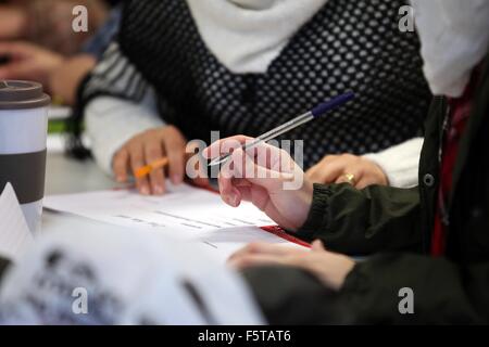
[request] Find the depth of the blue ballpoint pen. A rough figure will do.
[reply] 1.2 metres
[request] Is the orange pencil less than 0.7 metres away from where the picture was taken?
[reply] No
[request] Along the viewing direction, how far away is the point at (x=366, y=143)? A rough figure will do.
[reply] 1.4 metres
